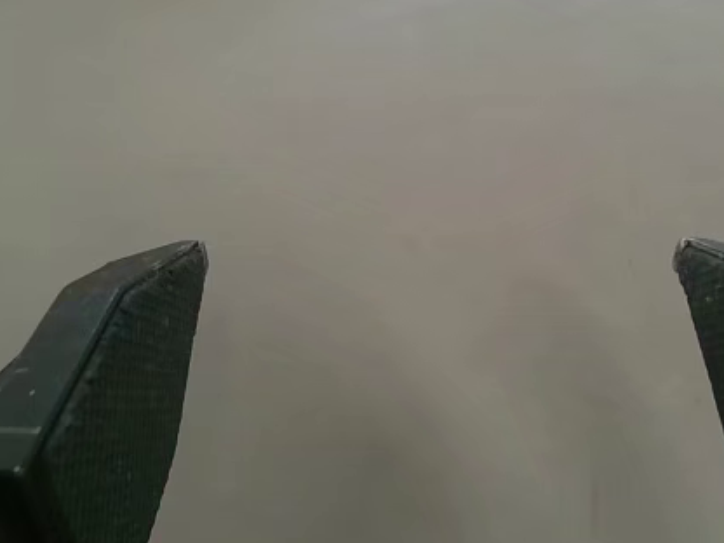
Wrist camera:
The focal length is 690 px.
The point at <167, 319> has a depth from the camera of 8.6cm.
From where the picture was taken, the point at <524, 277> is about 14.2cm away.
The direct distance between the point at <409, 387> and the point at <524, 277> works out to 3.5cm.
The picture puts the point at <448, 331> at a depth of 13.4cm.
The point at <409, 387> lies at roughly 12.7cm from the camera.
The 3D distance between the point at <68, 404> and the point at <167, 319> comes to 2.4cm.
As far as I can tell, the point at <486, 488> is 11.5cm from the camera.
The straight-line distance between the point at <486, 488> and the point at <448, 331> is 3.1cm.
